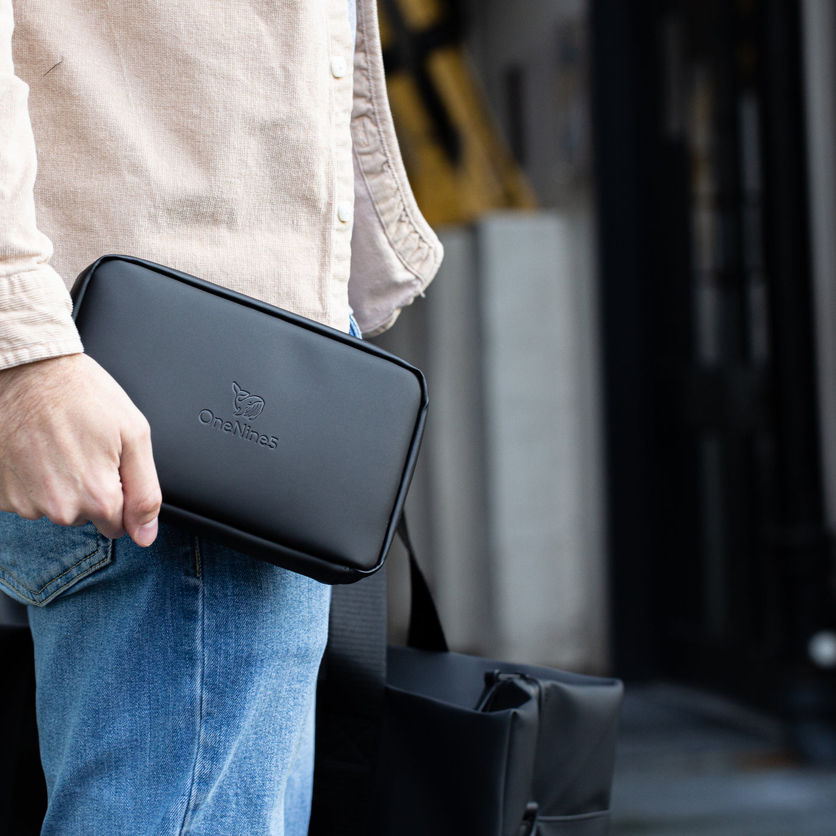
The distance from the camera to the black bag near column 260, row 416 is 32 inches.
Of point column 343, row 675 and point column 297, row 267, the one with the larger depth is point column 343, row 675.
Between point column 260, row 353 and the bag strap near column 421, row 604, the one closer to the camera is point column 260, row 353.
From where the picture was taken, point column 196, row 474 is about 31 inches away.
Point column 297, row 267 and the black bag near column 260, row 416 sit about 4 inches from each other.
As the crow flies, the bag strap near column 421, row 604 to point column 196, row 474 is 14 inches.
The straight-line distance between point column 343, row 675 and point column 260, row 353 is 12 inches.
